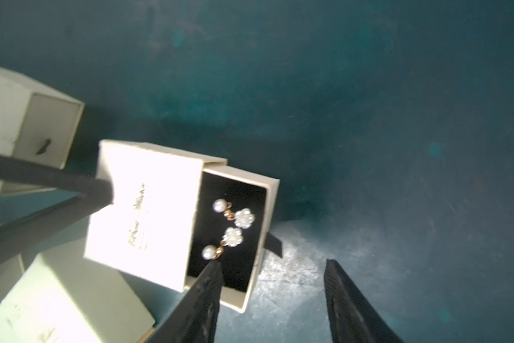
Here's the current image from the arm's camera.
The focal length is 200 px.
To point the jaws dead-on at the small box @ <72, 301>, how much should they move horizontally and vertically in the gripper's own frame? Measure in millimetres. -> Left 138 mm / down 60 mm.
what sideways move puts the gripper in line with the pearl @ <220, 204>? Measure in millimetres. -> Left 32 mm.
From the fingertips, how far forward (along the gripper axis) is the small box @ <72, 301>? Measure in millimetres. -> ~23 mm.
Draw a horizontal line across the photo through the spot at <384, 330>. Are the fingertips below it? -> No.
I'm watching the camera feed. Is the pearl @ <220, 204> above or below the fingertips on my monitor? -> Above.
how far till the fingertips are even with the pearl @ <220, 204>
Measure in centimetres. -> ~5.2 cm.
